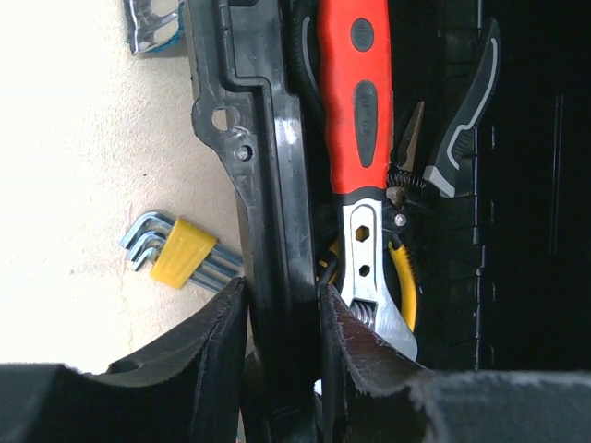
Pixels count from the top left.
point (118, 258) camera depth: 20.2cm.
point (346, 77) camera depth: 13.2cm.
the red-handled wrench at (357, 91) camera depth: 13.5cm.
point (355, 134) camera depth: 13.7cm.
